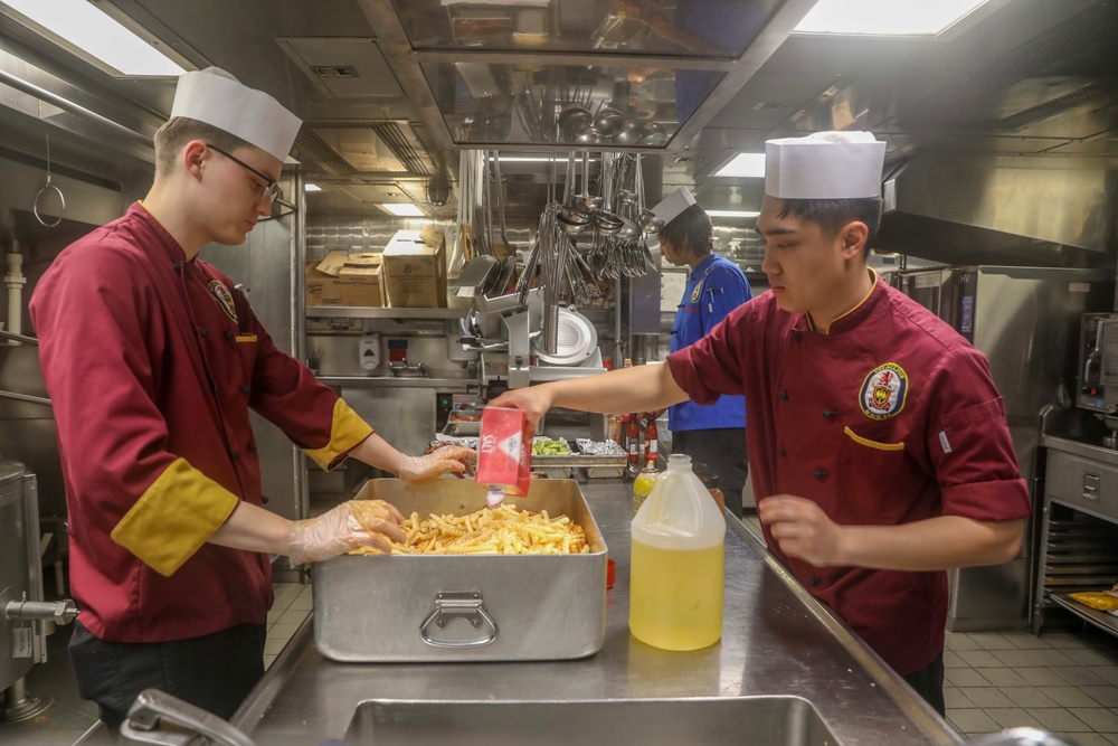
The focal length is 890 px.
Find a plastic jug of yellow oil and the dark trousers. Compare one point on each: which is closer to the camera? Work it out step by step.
Plastic jug of yellow oil: pixel (676, 563), depth ≈ 141.4 cm
Dark trousers: pixel (168, 669), depth ≈ 158.6 cm
Compare the depths: 141.4 < 158.6
Closer to the camera: plastic jug of yellow oil
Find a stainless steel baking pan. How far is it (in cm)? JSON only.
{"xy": [464, 588], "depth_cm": 132.5}
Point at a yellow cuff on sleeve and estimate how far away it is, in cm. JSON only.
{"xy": [174, 517], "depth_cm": 133.8}
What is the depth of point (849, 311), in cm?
172.7
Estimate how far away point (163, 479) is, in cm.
132.9
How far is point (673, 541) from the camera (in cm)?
141.3
